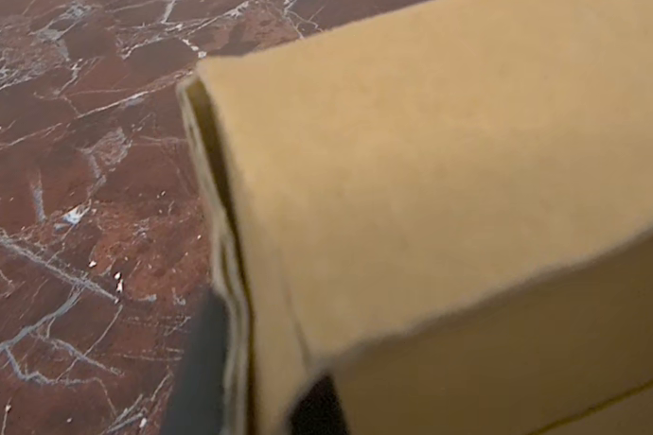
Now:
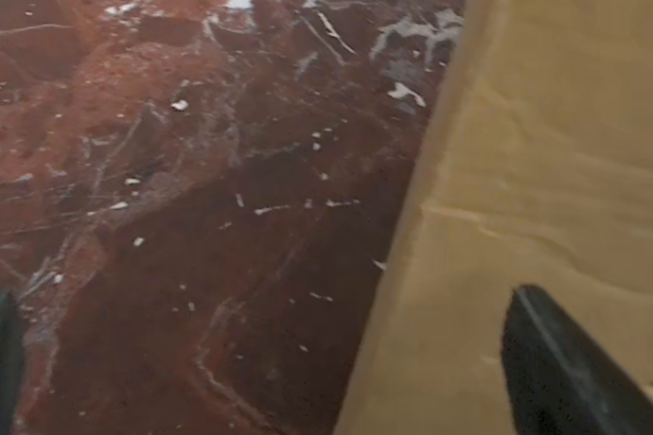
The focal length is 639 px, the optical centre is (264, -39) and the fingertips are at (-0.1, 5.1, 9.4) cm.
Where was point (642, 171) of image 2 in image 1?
out of view
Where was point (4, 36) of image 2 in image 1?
[178, 144]
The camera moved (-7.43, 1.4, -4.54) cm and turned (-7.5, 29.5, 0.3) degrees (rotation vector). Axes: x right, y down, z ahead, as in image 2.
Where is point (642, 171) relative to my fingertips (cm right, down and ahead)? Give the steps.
In image 1: out of view, so can't triangulate
Estimated depth ≈ 9.6 cm
Right of the camera ≈ 5.7 cm
Down from the camera ≈ 3.0 cm
Offset = (right, down, depth) - fingertips = (5.7, 3.0, 9.6) - (-0.1, 5.1, 9.4) = (5.8, -2.1, 0.2) cm
Between the fingers? no
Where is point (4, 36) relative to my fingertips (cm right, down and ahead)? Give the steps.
In image 1: (178, 144)
Lens distortion: small
Corrected for the turn = (178, 144) rotated by (7.5, -29.5, -0.3) degrees = (-209, 88)
Parallax in x = -209 - 4 = -213 px
Pixels from centre = -209 - 264 = -473 px
Depth = (focal length × move right - pixels from centre × move ahead) / parallax = (639 × (-7.43) - (-473) × (-4.54)) / (-213) = (-4747.77 - 2147.42) / (-213) = -6895.19 / (-213) = 32.4 cm
Right of the camera ≈ -13.2 cm
Down from the camera ≈ 3.6 cm
Offset = (right, down, depth) - fingertips = (-13.2, 3.6, 32.4) - (-0.1, 5.1, 9.4) = (-13.1, -1.5, 23.0) cm
Between the fingers? no
